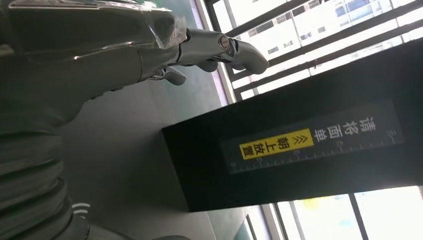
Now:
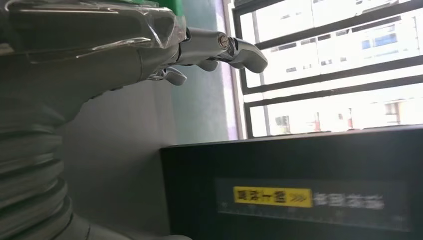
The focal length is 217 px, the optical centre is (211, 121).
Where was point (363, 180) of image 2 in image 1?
[356, 107]
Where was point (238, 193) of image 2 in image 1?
[243, 150]
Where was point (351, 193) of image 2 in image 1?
[345, 122]
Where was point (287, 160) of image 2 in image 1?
[284, 107]
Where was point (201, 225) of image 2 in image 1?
[215, 191]
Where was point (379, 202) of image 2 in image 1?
[372, 123]
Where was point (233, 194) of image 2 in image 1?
[240, 152]
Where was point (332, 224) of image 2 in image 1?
[335, 154]
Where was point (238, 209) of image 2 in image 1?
[247, 165]
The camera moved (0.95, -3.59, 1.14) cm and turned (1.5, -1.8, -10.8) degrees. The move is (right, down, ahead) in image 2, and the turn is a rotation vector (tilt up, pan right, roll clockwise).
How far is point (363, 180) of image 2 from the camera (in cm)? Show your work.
In image 1: (356, 107)
Lens distortion: small
Corrected for the turn = (356, 107) rotated by (-1.5, 1.8, 10.8) degrees = (366, 141)
Shift in y = 141 - 180 = -39 px
Pixels from centre = 141 - 121 = 20 px
Depth = (focal length * move down - pixels from centre * move ahead) / shift = (217 * (-3.59) - 20 * 1.14) / (-39) = (-779.03 - 22.8) / (-39) = -801.83 / (-39) = 20.6 cm
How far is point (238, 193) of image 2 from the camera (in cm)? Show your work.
In image 1: (243, 150)
Lens distortion: small
Corrected for the turn = (243, 150) rotated by (-1.5, 1.8, 10.8) degrees = (244, 162)
Shift in y = 162 - 193 = -31 px
Pixels from centre = 162 - 121 = 41 px
Depth = (focal length * move down - pixels from centre * move ahead) / shift = (217 * (-3.59) - 41 * 1.14) / (-31) = (-779.03 - 46.74) / (-31) = -825.77 / (-31) = 26.6 cm
